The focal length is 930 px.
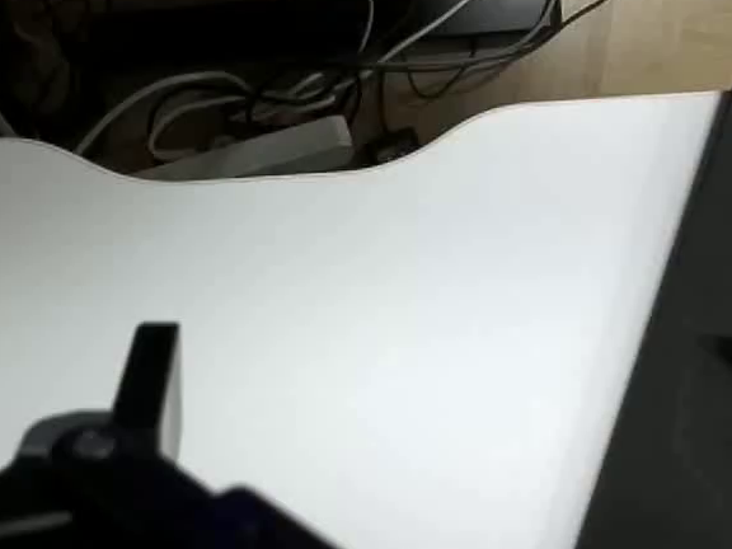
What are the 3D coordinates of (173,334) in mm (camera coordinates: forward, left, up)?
(149, 31, -10)

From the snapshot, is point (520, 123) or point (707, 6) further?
point (707, 6)

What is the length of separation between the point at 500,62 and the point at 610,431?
0.835 metres

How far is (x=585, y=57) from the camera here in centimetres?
129.2

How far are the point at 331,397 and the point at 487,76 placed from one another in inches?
34.32

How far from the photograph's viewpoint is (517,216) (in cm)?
50.0

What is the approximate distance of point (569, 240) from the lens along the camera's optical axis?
0.503 metres

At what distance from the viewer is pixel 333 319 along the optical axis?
494 mm

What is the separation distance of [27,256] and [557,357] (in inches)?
11.23

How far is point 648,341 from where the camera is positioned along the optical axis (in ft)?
1.664

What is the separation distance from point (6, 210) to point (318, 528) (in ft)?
0.777

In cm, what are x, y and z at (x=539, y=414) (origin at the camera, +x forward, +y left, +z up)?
(50.6, -9.0, -7.4)

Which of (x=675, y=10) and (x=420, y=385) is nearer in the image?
(x=420, y=385)

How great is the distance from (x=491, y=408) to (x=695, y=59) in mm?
956

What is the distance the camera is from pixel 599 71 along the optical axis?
4.247 ft

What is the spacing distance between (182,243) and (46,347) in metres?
0.092

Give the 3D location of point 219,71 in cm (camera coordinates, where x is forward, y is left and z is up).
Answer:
(115.6, 18.5, 25.5)

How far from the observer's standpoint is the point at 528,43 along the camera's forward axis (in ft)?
4.084

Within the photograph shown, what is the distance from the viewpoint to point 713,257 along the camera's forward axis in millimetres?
508

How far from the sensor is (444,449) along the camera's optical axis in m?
0.503

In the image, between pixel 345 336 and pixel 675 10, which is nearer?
pixel 345 336
